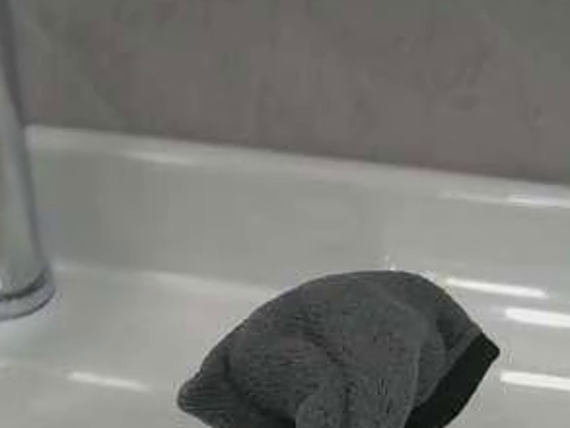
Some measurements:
What distance separates the spot at pixel [526, 349] from the camera?
=> Roughly 36.0 cm from the viewpoint.
How far is the spot at pixel [189, 104] from me, looking through this camera?
=> The spot at pixel [189, 104] sits about 40.7 cm away.
Which one's further back, the spot at pixel [117, 203] or the spot at pixel [90, 401]?
=> That's the spot at pixel [117, 203].
